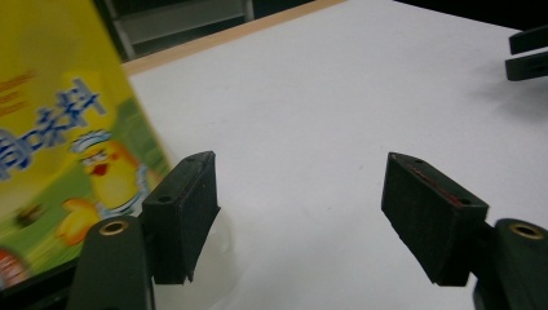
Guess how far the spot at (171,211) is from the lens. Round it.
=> 3 inches
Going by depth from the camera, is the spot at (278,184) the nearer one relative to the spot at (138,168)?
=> nope
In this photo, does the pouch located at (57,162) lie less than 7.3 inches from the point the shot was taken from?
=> yep
